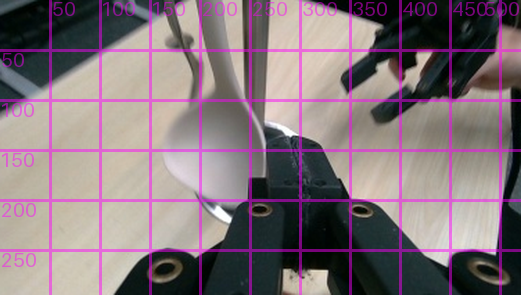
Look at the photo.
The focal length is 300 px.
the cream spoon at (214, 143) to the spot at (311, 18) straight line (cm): 44
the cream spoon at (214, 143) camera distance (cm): 23
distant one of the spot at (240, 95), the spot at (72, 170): spot at (72, 170)
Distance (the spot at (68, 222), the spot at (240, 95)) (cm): 25
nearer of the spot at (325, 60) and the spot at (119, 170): spot at (119, 170)
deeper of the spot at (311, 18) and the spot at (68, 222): spot at (311, 18)
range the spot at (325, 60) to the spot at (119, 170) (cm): 36
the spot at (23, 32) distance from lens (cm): 166
